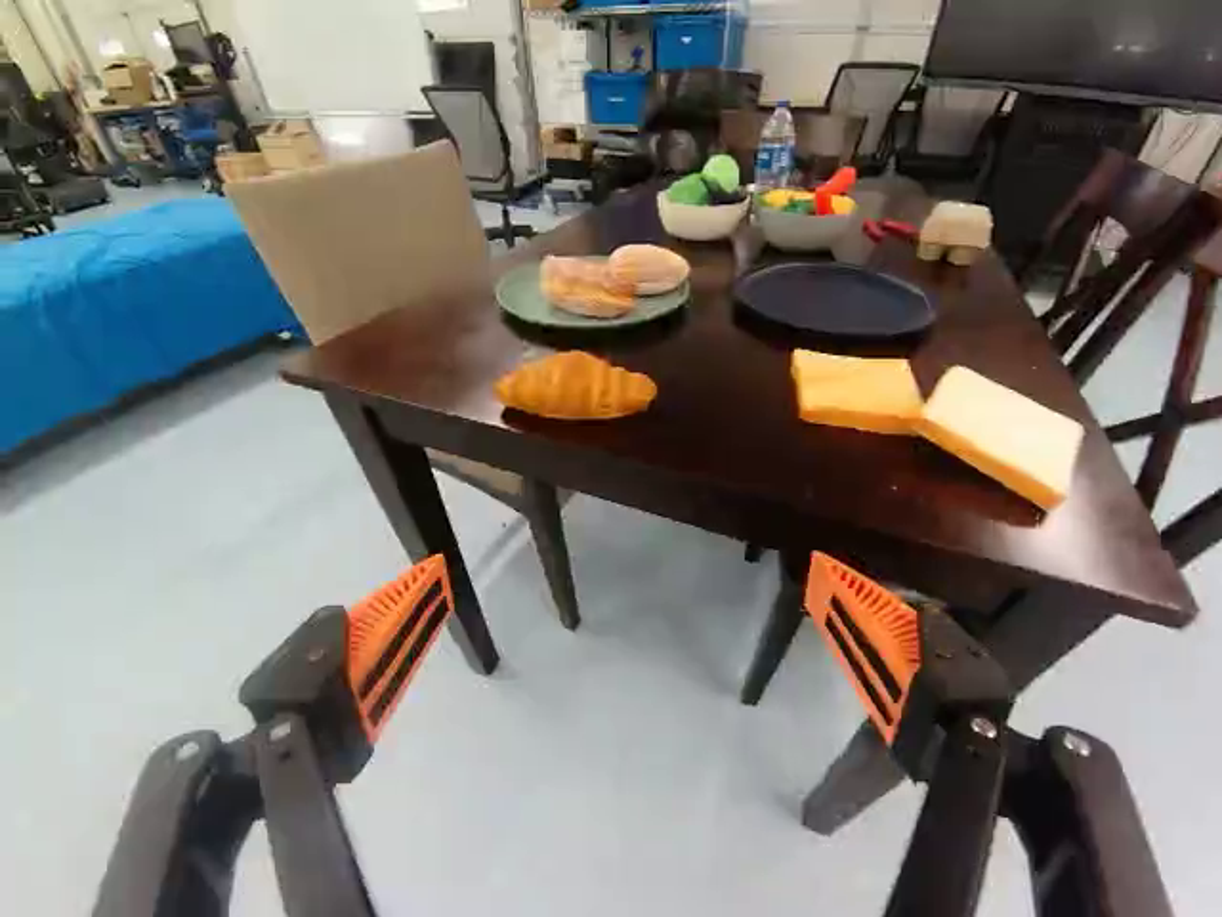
(1) Could you tell me the width of the croissant near x=575, y=384?
A) 6.1 cm
B) 13.0 cm
Solution: A
(2) If you measured the croissant near x=575, y=384 with a tape, what would you get along its longest side?
A) 23.2 cm
B) 14.1 cm
Solution: B
(3) Which is farther out, the desk near x=764, y=459 or the tan chair near x=363, y=237?
A) the tan chair
B) the desk
Solution: A
(4) please estimate depth for the green plate near x=520, y=298
A) 36.1 cm
B) 58.2 cm
Solution: B
(5) I need to know which of the empty plate near x=837, y=298 and the bottle near x=776, y=148 is farther from the camera.
A) the bottle
B) the empty plate
Solution: A
